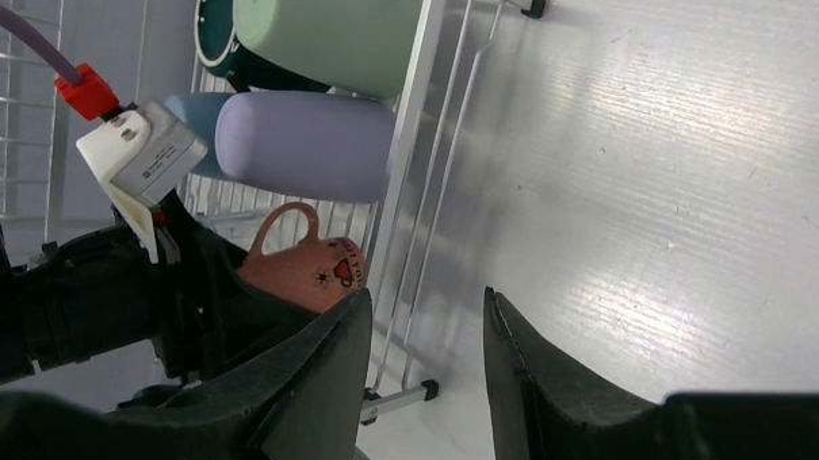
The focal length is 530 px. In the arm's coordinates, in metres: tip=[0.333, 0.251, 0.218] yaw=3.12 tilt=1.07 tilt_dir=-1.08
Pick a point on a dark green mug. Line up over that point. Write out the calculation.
Dark green mug: pixel (224, 57)
Going straight down, the gripper lands at: (678, 266)
Error right in the picture ≈ -0.257 m
Error up in the picture ≈ 0.140 m
Picture right, in the arm's axes = (cos(yaw), sin(yaw)) = (cos(3.12), sin(3.12)) = (-1.000, 0.022)
Picture up, in the arm's axes = (-sin(yaw), cos(yaw)) = (-0.022, -1.000)
Move = error right × picture right + error up × picture up = -0.257 × (-1.000, 0.022) + 0.140 × (-0.022, -1.000) = (0.254, -0.146) m
Goal = tip + move = (0.333, 0.251) + (0.254, -0.146) = (0.587, 0.105) m
Length of the move = √(0.254² + (-0.146)²) = 0.293 m
Already lined up (within 0.02 m)? 0.293 ≥ 0.02, so no
